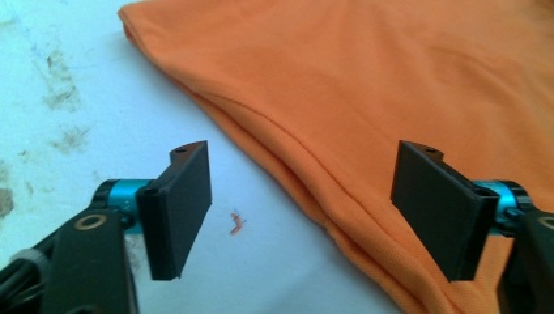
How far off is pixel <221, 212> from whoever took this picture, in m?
about 0.146m

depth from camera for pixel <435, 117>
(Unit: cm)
about 19.9cm

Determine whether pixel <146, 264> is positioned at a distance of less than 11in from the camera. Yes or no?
yes

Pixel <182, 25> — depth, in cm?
about 21.0cm

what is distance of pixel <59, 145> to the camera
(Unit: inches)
about 6.2in

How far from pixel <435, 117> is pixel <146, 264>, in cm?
about 20.1cm

